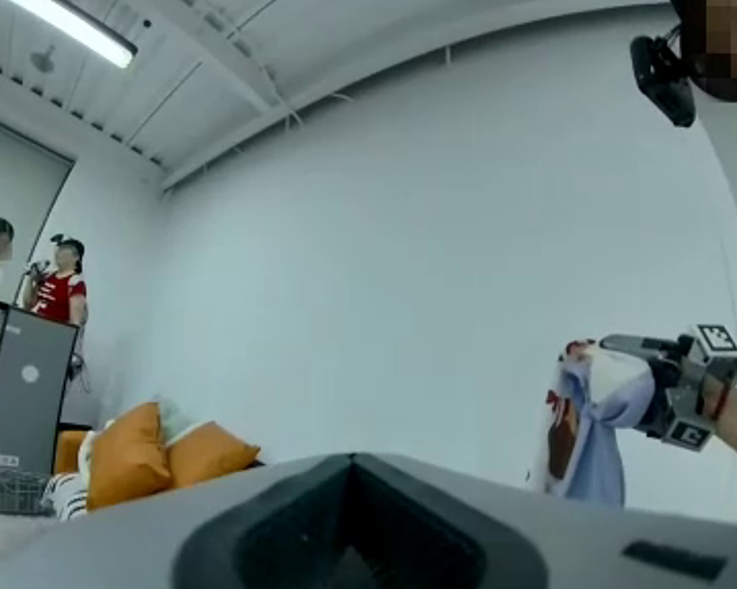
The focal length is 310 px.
How far does the camera sit from the surface at column 317, row 93 in m?

1.64 meters

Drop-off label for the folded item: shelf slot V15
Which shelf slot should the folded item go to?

Slot V15

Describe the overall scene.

The view looks across a room with a large, plain pale wall and a white beamed ceiling. Soft furnishings and people are off to the left, while a hand-held gripper on the right holds a piece of fabric. A dark, angular part of the camera's own device fills the bottom centre.

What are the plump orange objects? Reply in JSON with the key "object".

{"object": "pillows"}

Tell which is farther away: the surface at column 360, row 308 or the surface at column 210, row 200.

The surface at column 210, row 200

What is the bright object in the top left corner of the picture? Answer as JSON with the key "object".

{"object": "ceiling light"}

distance camera the spot near column 586, row 436
Use m.

0.35 meters

At what distance from the camera does the surface at column 198, row 232 appear in m?

2.10 meters

